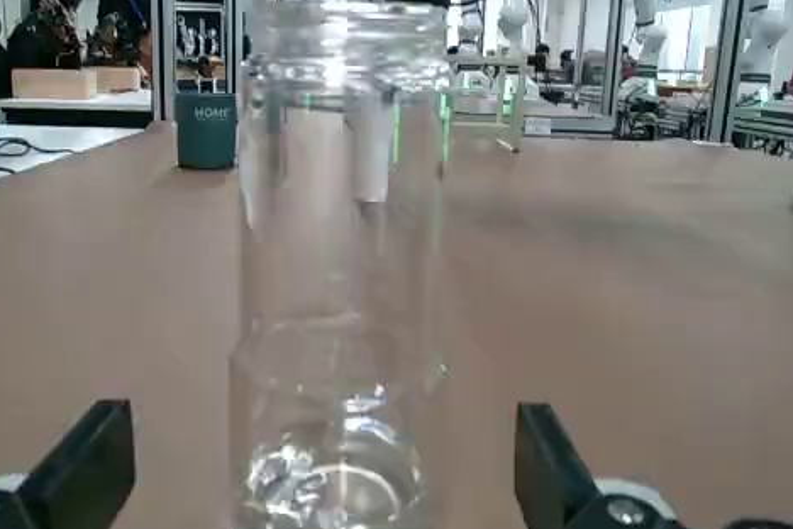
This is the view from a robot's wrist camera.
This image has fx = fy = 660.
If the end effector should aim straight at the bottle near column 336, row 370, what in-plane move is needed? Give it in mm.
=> 1 millimetre right, 6 millimetres up.
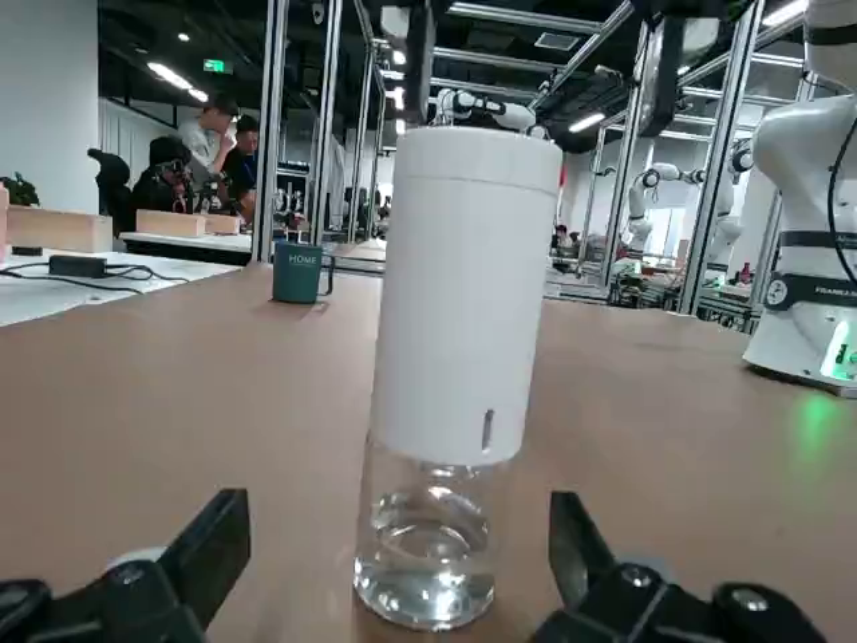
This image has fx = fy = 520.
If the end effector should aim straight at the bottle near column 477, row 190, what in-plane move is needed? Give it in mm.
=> 22 millimetres right, 92 millimetres up.
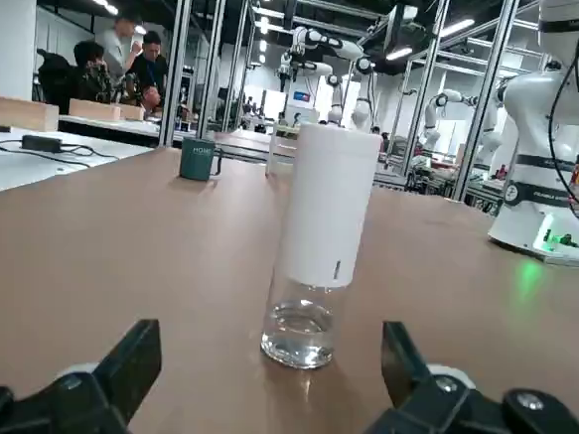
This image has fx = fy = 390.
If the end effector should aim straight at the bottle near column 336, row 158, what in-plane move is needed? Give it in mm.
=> 33 millimetres right, 66 millimetres up.
